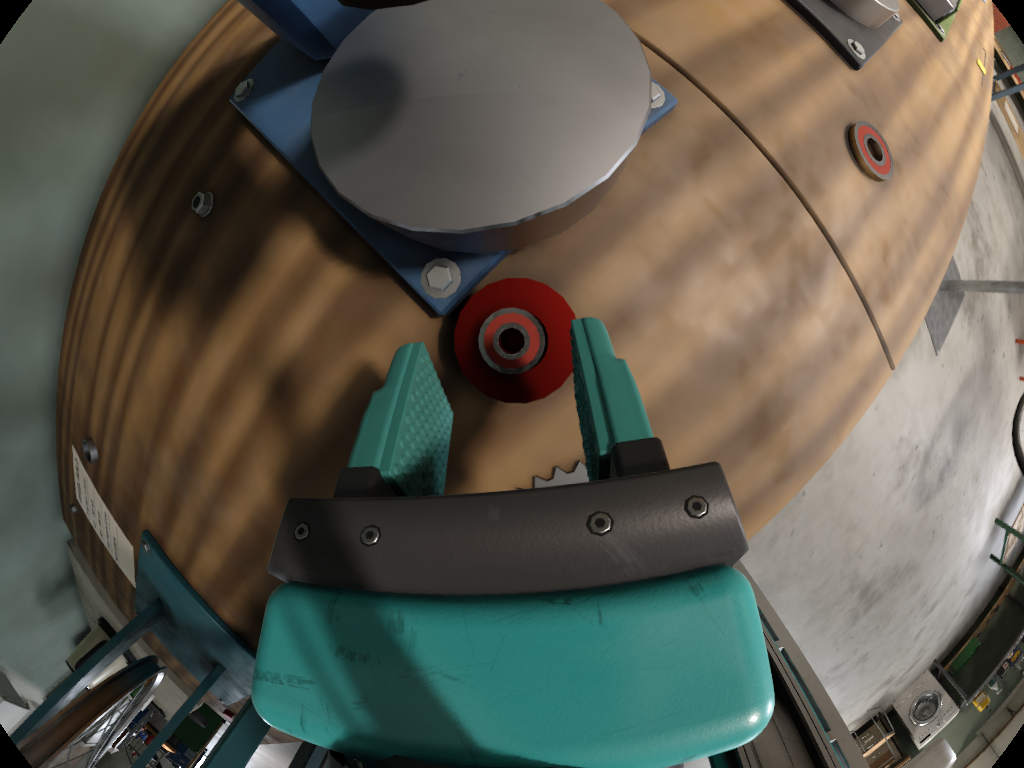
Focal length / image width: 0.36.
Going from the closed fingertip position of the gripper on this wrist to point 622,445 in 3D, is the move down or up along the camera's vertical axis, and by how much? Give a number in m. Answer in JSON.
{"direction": "down", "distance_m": 0.017}

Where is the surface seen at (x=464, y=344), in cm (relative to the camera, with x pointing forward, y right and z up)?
(17.5, -2.3, 1.9)

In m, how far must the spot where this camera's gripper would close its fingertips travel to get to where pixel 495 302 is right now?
0.051

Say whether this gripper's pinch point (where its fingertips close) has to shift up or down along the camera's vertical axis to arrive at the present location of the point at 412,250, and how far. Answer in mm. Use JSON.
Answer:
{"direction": "up", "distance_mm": 63}

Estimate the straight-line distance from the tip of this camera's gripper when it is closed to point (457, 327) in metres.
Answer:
0.053

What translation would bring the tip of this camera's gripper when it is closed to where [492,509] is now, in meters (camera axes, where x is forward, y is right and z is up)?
(-0.066, -0.001, -0.027)

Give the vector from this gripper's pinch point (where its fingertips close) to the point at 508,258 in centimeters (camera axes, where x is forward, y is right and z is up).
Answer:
(5.1, 0.1, 6.0)

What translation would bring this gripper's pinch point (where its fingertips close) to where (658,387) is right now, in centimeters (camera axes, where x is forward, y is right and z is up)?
(5.7, 8.1, -0.6)

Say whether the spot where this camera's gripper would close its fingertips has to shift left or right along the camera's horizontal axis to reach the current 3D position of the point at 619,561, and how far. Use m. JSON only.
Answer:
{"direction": "right", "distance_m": 0.020}

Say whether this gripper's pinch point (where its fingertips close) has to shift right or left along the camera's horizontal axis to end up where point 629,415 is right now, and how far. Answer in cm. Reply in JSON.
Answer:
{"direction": "right", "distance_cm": 3.0}

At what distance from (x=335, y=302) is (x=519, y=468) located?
143mm

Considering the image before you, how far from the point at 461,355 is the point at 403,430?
84 mm

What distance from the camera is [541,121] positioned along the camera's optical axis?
11.4cm

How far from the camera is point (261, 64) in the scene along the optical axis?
0.508ft

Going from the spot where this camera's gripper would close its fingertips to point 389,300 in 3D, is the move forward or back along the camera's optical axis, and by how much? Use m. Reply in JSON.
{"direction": "forward", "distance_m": 0.061}

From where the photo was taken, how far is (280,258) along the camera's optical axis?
193 millimetres

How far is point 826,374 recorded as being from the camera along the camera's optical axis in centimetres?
17.6

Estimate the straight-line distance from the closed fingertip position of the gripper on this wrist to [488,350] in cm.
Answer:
3.8

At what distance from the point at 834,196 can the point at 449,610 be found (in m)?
0.290

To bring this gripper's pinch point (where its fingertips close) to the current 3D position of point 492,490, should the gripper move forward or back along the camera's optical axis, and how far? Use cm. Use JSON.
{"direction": "forward", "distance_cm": 7.5}
